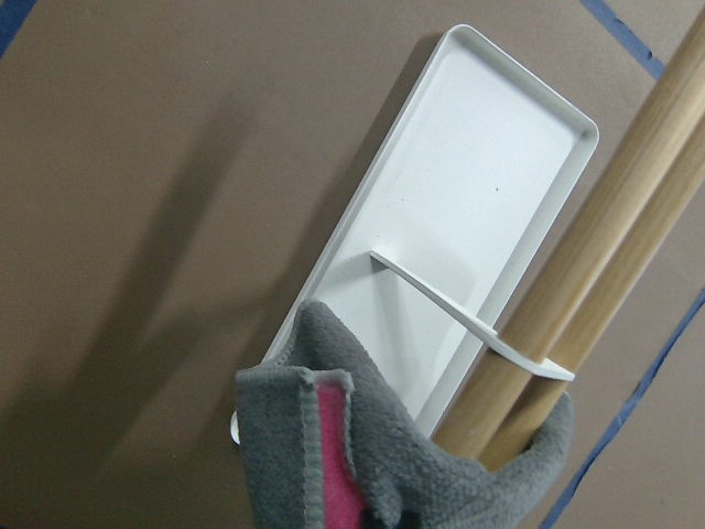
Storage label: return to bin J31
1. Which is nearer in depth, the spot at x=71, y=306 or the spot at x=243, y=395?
spot at x=243, y=395
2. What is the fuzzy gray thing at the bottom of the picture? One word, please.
Cloth
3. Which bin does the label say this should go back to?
Bin J31
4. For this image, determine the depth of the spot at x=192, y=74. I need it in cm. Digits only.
23.3
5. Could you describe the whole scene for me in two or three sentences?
A shallow white tray lies on a brown surface marked with strips of blue tape. Two light wooden rods run in from the upper right, with a thin white strip reaching across them and over the tray. A gray fuzzy cloth with a bright pink patch is in the foreground, and soft shadows fall on the left.
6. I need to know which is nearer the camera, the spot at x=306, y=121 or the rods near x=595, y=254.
rods near x=595, y=254
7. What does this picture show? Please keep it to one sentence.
It shows a white tray on a brown surface, with two wooden rods and a gray and pink cloth partly over it.
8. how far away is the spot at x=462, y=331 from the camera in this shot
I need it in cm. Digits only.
29.5
